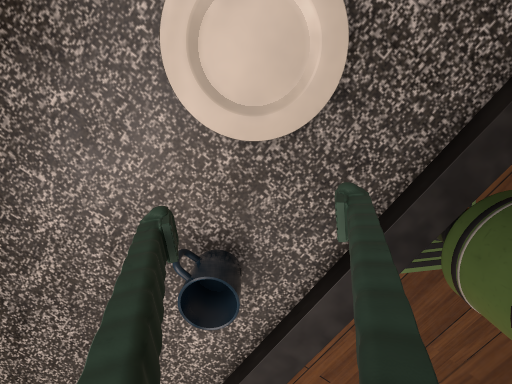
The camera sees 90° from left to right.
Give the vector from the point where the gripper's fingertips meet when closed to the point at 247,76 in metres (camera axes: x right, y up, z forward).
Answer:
(-0.011, 0.189, 0.140)

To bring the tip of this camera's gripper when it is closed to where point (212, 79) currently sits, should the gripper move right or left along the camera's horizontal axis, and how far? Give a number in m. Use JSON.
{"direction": "left", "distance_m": 0.062}

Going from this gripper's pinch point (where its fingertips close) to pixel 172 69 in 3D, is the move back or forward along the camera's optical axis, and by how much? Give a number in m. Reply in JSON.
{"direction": "forward", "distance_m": 0.130}

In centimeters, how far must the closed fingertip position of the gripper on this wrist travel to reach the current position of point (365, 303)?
15.0

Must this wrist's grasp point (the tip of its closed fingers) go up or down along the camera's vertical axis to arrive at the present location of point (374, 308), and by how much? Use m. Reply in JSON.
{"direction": "down", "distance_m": 0.018}

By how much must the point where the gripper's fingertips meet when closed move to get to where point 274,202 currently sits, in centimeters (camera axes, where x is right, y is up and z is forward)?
(3.2, 0.4, 19.2)

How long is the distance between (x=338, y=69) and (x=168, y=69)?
23.9cm

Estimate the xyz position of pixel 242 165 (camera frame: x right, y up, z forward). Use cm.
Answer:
(-2.2, 4.2, 41.0)

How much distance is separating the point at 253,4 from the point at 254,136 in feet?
0.58

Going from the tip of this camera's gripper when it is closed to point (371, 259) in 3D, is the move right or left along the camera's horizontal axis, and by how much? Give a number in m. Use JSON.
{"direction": "right", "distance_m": 0.053}

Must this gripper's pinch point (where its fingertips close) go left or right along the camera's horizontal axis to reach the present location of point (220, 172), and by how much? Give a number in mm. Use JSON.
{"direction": "left", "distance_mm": 56}

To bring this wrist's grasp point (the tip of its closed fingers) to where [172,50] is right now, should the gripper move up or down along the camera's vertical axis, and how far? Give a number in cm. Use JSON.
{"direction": "up", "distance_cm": 21.8}

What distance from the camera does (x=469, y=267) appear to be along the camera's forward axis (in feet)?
1.96

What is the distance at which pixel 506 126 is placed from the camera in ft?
1.16

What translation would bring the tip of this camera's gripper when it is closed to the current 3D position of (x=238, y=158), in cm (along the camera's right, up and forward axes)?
(-2.7, 7.4, 17.5)

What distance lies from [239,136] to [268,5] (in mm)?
180

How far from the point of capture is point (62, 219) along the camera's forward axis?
0.44m

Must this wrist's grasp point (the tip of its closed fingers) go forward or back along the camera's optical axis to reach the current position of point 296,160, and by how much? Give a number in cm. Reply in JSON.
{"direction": "forward", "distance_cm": 17.4}

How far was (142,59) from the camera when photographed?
0.37m

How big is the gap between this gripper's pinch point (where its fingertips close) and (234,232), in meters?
0.21
